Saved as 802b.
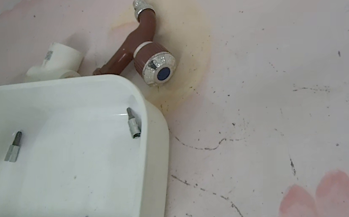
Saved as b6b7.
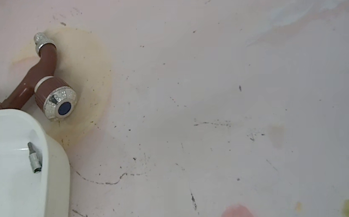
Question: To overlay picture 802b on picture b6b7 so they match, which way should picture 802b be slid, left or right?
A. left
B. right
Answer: A.

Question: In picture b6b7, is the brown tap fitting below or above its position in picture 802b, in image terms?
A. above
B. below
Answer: B.

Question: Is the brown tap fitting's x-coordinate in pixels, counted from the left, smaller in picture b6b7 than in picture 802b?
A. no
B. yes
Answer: B.

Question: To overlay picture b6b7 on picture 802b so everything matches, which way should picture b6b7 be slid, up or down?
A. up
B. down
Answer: A.

